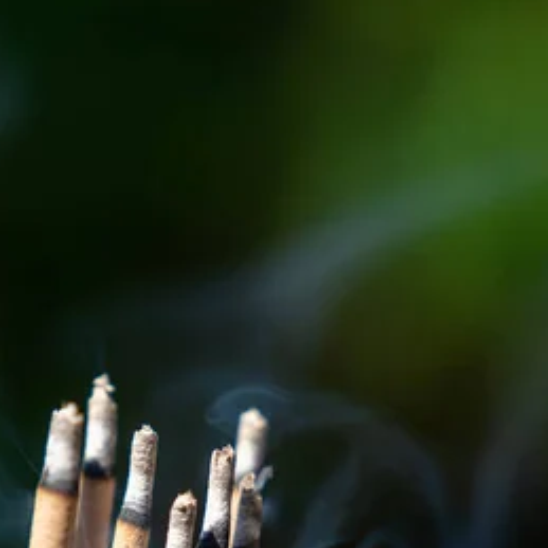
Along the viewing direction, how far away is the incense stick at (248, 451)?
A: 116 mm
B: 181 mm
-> B
